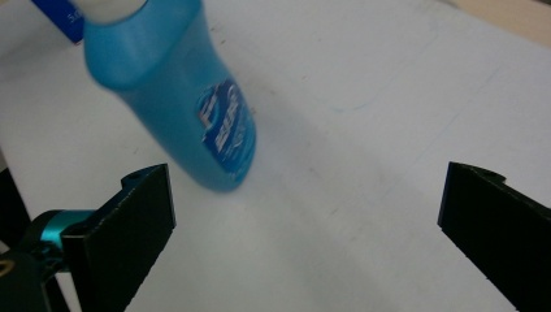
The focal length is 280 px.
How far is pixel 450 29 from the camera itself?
0.319 m

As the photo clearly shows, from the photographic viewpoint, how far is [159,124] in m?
0.179

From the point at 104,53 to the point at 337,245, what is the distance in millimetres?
208

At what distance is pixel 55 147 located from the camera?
1.077 feet

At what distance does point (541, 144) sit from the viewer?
244 mm

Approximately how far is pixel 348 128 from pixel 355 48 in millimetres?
109

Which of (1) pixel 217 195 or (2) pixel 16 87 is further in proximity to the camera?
(2) pixel 16 87

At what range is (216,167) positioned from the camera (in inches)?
8.96

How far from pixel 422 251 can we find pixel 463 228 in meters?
0.160

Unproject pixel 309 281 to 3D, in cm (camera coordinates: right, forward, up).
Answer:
(2.8, 22.4, -10.0)

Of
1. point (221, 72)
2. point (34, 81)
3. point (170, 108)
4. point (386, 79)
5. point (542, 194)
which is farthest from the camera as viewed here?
point (34, 81)

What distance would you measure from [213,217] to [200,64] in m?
0.142

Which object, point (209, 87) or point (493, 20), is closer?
point (209, 87)

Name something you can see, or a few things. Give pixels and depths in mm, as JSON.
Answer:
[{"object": "blue bottle", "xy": [189, 98], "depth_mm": 175}]

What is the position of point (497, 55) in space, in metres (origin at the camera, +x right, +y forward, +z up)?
(0.233, 0.294, 0.105)

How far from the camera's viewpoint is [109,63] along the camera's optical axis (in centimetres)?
14.6

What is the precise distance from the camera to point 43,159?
32.3cm

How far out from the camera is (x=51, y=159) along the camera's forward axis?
32.1 cm
